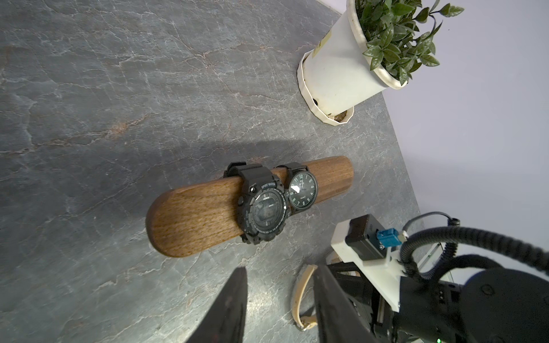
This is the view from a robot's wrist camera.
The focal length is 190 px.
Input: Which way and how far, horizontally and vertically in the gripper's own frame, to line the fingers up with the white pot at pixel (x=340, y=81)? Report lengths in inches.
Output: right 4.4 in and up 2.5 in
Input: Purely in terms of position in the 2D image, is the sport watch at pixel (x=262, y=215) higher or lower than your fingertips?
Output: higher
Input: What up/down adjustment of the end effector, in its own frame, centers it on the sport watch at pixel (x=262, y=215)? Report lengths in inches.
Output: down 0.9 in
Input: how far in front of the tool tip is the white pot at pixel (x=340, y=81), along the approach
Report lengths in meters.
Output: 0.303 m
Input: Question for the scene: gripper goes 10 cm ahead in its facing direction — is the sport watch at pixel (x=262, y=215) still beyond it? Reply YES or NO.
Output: NO
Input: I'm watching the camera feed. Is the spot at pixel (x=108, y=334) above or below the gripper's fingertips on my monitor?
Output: below
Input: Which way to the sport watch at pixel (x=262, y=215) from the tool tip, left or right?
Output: left
